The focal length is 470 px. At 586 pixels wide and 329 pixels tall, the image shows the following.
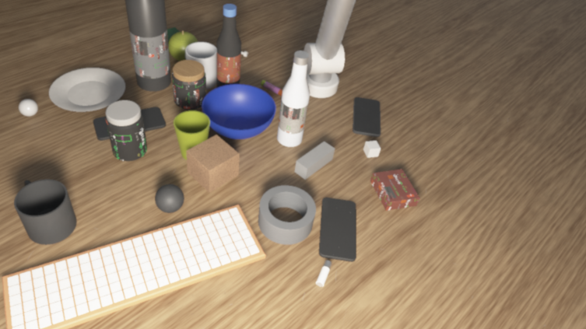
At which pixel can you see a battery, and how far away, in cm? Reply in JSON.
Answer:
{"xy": [324, 273], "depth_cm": 86.1}

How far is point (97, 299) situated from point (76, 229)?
0.568 feet

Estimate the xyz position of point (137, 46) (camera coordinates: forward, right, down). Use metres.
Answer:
(1.105, -0.370, -0.281)

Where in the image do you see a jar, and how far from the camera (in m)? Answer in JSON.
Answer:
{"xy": [126, 130], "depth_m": 0.947}

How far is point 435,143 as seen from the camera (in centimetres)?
117.3

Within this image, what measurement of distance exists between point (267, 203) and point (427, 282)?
33.2 centimetres

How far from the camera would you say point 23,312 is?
0.743 meters

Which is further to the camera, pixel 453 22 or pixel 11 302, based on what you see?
pixel 453 22

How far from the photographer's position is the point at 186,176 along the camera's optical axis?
1.005 m

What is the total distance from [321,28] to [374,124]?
268 mm

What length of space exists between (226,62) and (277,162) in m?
0.287

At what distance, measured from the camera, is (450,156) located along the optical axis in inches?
45.10

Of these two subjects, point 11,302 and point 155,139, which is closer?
point 11,302

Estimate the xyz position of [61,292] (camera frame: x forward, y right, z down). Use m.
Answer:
(0.771, -0.384, 0.213)

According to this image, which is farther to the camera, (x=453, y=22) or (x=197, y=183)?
(x=453, y=22)

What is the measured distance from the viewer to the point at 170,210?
0.904 m

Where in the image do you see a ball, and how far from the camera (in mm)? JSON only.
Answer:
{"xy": [169, 198], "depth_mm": 894}

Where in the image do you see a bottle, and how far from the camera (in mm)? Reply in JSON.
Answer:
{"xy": [228, 49], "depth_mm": 1118}

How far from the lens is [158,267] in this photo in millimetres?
828

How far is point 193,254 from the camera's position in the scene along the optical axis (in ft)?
2.807

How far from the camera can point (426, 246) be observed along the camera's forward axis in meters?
0.948
